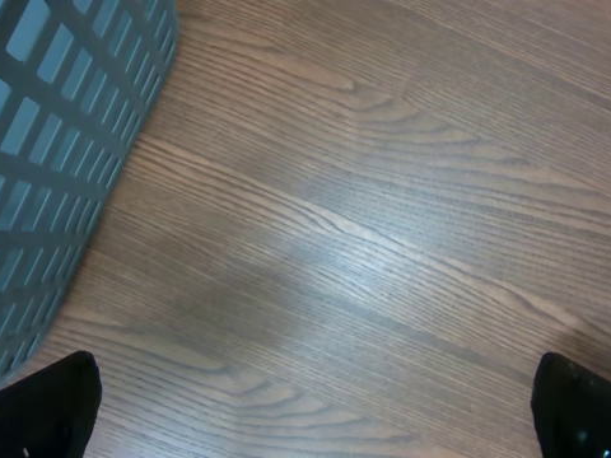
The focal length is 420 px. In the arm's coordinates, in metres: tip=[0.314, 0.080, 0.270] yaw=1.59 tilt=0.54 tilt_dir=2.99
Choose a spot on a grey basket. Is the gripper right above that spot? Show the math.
Grey basket: at (35, 74)
Where the gripper would land: (276, 291)
Offset right in the image ≈ -0.111 m
Offset up in the image ≈ 0.106 m
Image right, in the arm's axes = (cos(yaw), sin(yaw)) = (cos(1.59), sin(1.59)) = (-0.019, 1.000)
Image up, in the arm's axes = (-sin(yaw), cos(yaw)) = (-1.000, -0.019)
Move = offset right × image right + offset up × image up = -0.111 × (-0.019, 1.000) + 0.106 × (-1.000, -0.019) = (-0.104, -0.113) m
Goal = tip + move = (0.314, 0.080) + (-0.104, -0.113) = (0.210, -0.033) m
Distance to move = √((-0.104)² + (-0.113)²) = 0.154 m
Lined up (within 0.02 m)? 0.154 ≥ 0.02, so no
